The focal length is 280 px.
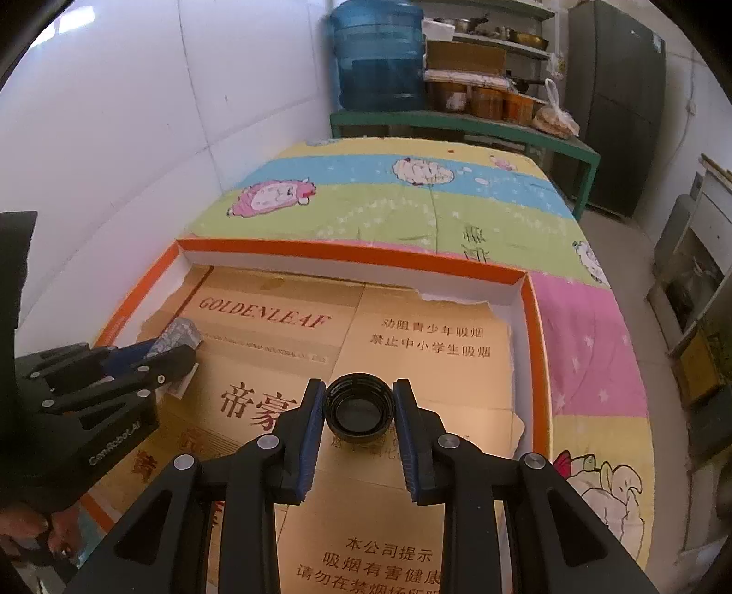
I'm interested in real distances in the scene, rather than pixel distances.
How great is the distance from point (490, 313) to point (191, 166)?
0.40 meters

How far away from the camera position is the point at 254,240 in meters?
0.21

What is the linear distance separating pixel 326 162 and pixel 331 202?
0.485 feet

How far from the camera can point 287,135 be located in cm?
53.1

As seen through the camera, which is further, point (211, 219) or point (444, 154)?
point (444, 154)

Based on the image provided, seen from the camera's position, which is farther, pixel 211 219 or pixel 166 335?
pixel 211 219

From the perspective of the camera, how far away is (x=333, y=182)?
1.159ft

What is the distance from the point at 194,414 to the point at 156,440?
0.04 m

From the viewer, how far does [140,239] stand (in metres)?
0.26

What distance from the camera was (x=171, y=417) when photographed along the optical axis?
0.14 meters

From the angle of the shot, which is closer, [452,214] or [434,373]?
[434,373]

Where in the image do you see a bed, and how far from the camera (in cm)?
(413, 201), 30.3 cm

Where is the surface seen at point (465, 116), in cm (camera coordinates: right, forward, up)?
(28.3, 66.0, 52.0)

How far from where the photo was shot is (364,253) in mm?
194

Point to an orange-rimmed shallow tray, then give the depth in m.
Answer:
[348, 256], 0.199 m

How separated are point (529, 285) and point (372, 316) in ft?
0.34

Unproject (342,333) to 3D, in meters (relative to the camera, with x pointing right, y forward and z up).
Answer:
(-0.015, 0.178, -0.023)

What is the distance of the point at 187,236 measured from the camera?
0.30 meters

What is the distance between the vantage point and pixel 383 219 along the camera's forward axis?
0.906 ft
